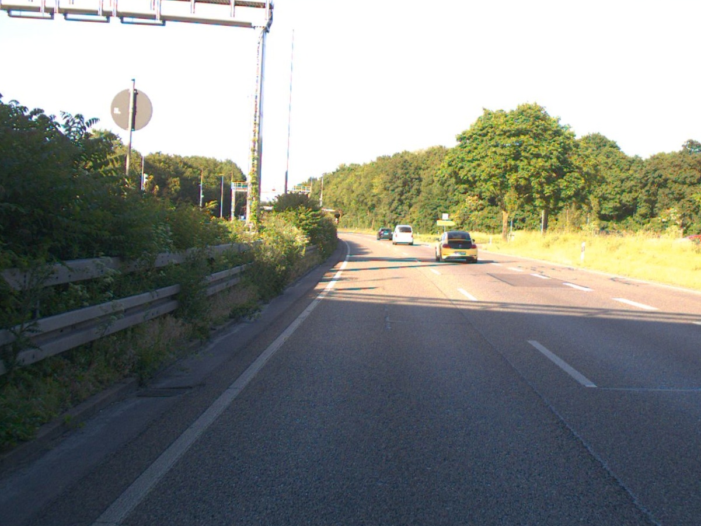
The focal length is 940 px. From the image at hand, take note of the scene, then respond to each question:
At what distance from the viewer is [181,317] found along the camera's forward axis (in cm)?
1229

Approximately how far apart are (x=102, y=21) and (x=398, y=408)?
85.1ft

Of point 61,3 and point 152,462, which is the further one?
point 61,3

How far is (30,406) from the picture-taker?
7.06m

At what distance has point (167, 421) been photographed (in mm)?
7482

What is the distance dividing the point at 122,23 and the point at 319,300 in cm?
1534

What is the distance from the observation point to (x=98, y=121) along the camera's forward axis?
37.9 ft

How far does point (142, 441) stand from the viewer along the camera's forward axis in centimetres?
677

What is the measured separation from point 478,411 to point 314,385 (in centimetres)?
197

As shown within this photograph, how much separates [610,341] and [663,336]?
1.32 m

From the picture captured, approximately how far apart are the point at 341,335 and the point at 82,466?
737cm

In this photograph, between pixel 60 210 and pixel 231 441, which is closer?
pixel 231 441

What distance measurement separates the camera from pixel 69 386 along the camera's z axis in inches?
311

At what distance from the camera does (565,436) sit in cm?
688

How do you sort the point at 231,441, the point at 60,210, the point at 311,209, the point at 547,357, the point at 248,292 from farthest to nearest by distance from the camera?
the point at 311,209, the point at 248,292, the point at 547,357, the point at 60,210, the point at 231,441

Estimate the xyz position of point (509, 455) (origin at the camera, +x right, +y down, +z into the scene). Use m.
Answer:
(1.08, 1.24, 6.38)

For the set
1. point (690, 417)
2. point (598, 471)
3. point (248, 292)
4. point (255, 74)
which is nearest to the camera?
point (598, 471)

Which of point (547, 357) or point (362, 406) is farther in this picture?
point (547, 357)

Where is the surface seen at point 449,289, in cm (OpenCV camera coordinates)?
(255, 64, 2416)

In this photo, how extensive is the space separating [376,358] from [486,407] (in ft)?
10.7

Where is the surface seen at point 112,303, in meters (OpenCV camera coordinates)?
(-2.31, 0.37, 9.39)

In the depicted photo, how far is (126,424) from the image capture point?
7.47 meters

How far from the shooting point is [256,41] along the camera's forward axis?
29939mm
